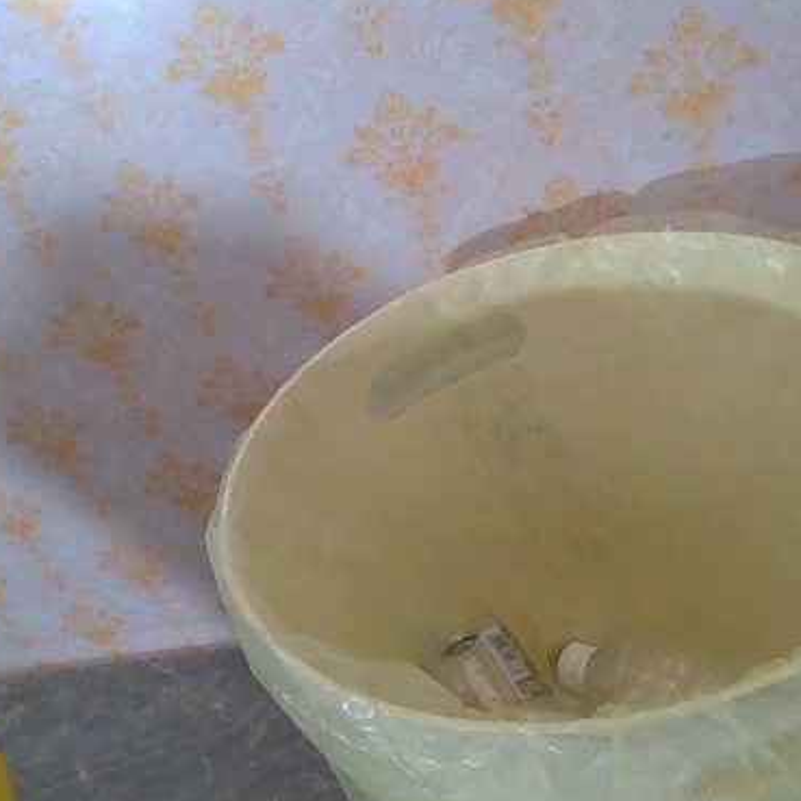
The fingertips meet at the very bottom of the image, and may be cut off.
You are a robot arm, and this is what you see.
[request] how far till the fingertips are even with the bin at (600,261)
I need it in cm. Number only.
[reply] 33.2
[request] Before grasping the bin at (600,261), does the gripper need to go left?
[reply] no
